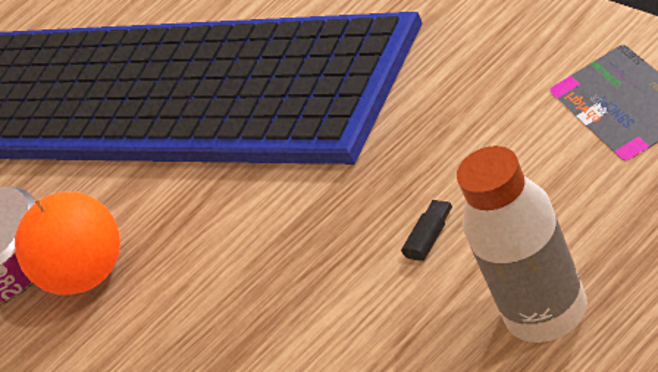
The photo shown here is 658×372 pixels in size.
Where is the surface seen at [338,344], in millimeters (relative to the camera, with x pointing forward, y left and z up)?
(765, -5, -87)

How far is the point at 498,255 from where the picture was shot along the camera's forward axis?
0.671m

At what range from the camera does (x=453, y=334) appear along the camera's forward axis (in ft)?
2.427

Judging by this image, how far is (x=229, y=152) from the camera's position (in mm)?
901

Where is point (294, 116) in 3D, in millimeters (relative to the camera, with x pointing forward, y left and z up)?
(896, 22, 44)

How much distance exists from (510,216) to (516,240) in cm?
1.2

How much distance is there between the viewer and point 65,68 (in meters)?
1.041

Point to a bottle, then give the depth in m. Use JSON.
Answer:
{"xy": [519, 247], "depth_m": 0.667}

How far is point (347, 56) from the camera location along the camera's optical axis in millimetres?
916

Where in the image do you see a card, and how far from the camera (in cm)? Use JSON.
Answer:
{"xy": [626, 102], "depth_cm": 81.3}

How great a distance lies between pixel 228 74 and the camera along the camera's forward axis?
37.51 inches

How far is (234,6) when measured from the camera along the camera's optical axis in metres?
1.041

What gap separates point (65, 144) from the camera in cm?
97.2

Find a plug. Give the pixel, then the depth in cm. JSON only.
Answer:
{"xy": [426, 231], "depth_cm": 78.7}
